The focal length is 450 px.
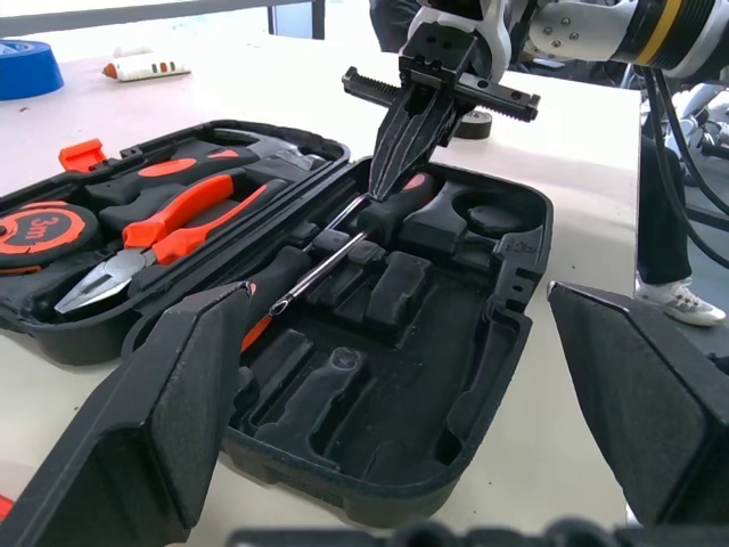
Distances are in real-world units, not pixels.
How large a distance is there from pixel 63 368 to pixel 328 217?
157 millimetres

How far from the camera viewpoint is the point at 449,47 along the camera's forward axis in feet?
0.81

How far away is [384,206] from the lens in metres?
0.27

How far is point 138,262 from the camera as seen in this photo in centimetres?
22.0

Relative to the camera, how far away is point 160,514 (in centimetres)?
6.5

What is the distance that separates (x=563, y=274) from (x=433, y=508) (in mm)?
180

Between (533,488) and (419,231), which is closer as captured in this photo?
(533,488)

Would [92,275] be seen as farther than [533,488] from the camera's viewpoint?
Yes

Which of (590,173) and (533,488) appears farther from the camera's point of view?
(590,173)

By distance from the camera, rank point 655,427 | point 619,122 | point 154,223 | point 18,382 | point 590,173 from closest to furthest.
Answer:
point 655,427 < point 18,382 < point 154,223 < point 590,173 < point 619,122

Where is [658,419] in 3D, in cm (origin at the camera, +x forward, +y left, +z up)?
(6.6, -4.4, -2.1)

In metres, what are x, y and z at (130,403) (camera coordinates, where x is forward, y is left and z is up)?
(0.060, 0.031, -0.017)

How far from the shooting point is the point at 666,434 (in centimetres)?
6.5

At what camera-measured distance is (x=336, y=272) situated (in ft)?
0.75

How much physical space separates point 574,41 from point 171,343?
1.088 feet

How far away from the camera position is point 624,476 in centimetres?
7.5

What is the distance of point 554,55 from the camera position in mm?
313

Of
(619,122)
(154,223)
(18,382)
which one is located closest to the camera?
(18,382)

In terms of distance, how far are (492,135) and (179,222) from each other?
351 mm

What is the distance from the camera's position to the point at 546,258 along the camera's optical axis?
236 millimetres

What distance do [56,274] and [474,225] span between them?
227 mm

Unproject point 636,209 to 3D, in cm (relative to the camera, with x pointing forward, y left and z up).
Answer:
(34.8, -21.3, 5.3)

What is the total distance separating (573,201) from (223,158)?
10.57 inches
